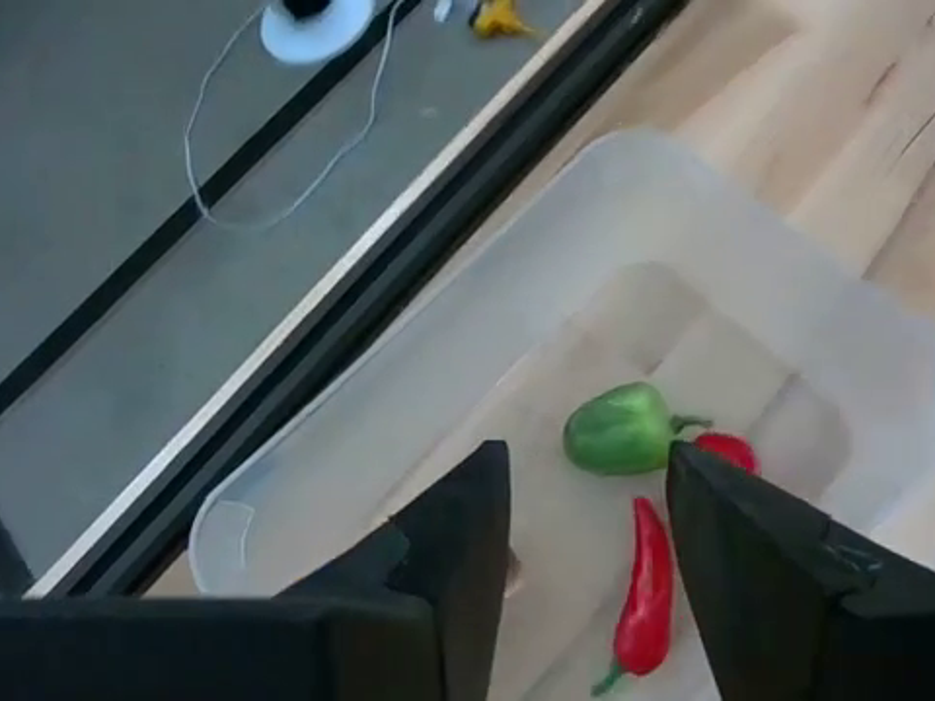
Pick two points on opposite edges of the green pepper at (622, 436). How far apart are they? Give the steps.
Real span ≈ 3.4 cm
Opposite edges: (589, 471), (662, 395)
Apparent span = sqrt((662 - 589)^2 + (471 - 395)^2) = 105 px
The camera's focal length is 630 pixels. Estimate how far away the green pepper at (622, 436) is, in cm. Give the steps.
Distance = focal length * real span / apparent span = 630 * 3.4 / 105 = 20.4 cm
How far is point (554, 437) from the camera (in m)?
0.23
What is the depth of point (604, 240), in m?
0.25
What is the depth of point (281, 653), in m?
0.04
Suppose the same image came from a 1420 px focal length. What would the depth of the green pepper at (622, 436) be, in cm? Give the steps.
Distance = focal length * real span / apparent span = 1420 * 3.4 / 105 = 46.0 cm
